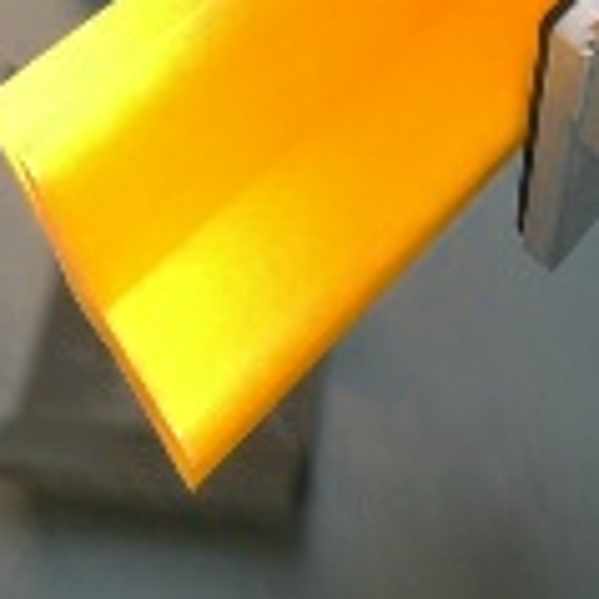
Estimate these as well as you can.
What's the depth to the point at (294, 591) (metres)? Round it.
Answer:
0.29m
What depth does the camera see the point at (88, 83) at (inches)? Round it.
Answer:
5in
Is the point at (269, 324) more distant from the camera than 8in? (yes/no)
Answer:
no
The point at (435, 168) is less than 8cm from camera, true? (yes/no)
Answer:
no
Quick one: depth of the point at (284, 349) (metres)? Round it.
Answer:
0.13m
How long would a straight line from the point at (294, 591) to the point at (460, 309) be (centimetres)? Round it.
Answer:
11cm
